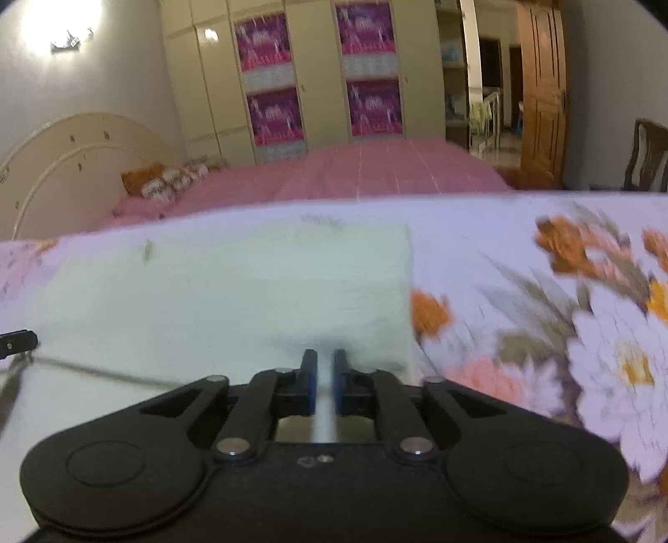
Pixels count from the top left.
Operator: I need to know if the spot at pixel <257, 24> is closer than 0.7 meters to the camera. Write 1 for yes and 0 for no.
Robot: 0
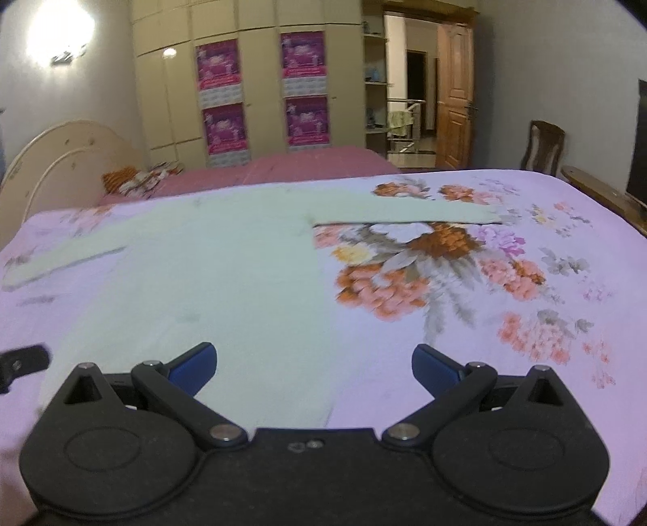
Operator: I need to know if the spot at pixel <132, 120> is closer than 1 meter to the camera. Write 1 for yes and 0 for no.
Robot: 0
